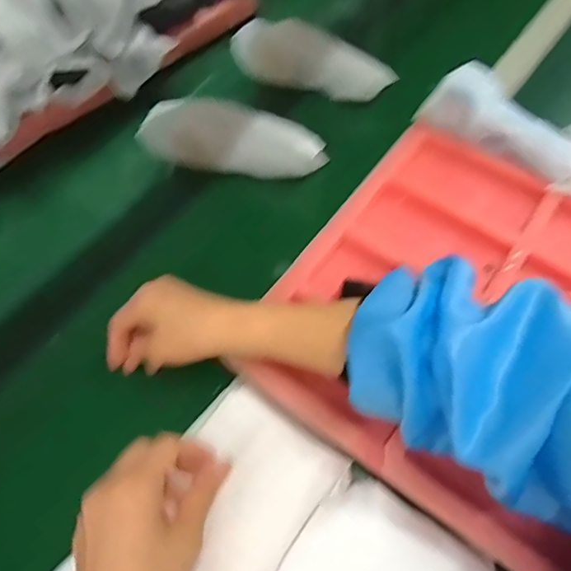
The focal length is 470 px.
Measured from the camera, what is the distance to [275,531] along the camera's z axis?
33.8cm

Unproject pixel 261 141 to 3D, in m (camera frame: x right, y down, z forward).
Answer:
(-0.026, -0.154, 0.510)

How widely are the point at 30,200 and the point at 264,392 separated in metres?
0.433

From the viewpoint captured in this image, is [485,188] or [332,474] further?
[485,188]

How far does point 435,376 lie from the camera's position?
317 millimetres

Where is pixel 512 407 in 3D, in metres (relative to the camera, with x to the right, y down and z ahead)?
(0.138, 0.074, 0.284)

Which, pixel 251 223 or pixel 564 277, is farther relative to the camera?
pixel 251 223

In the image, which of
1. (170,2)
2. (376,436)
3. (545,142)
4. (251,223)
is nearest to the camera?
(376,436)

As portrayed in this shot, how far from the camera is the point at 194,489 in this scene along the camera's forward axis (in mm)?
292

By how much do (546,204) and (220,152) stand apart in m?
0.346

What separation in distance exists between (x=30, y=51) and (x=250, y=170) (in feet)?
0.881

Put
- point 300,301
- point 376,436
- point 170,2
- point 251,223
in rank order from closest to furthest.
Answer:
point 376,436 < point 300,301 < point 251,223 < point 170,2

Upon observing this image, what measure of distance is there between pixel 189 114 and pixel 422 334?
0.353 m

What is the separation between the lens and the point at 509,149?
489mm

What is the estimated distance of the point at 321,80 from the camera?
59.1cm

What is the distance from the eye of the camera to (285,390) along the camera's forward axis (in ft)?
1.277

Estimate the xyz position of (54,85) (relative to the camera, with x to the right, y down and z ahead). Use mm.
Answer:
(-269, -233, 559)

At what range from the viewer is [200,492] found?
0.293 meters

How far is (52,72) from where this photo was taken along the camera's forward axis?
21.01 inches

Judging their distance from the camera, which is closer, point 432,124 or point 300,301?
point 300,301

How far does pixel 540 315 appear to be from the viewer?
0.311 metres

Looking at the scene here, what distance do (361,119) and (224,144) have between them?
0.677 feet

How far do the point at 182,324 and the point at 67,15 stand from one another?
0.400 m
